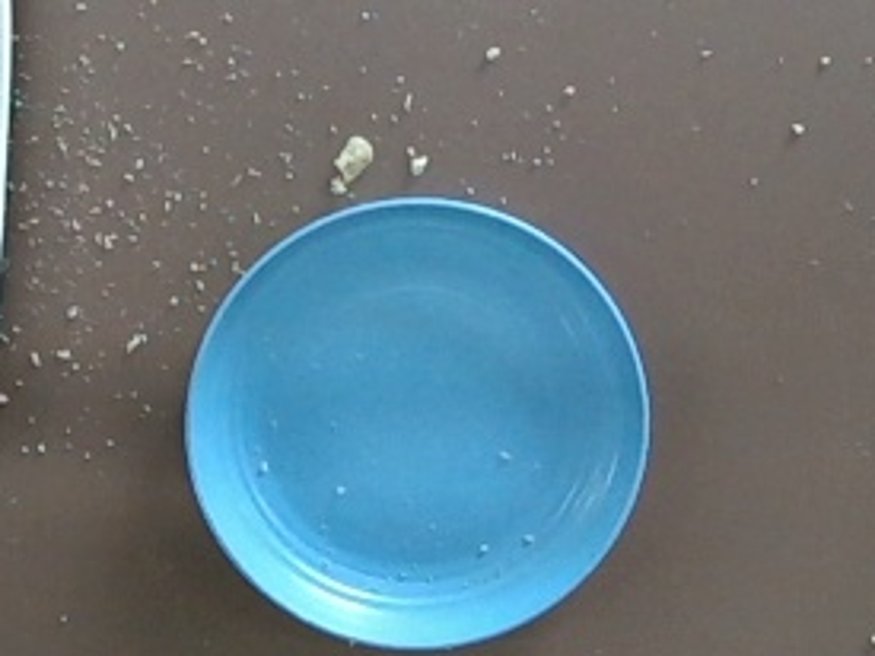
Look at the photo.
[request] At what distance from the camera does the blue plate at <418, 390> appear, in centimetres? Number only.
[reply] 54.3
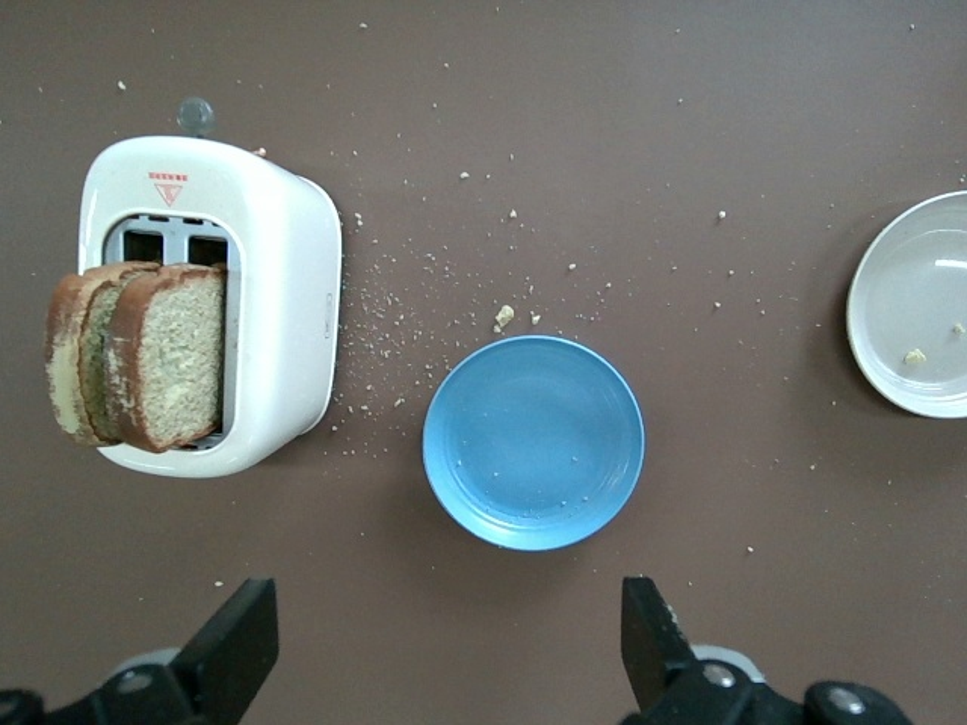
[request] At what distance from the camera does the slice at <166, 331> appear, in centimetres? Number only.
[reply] 32.6
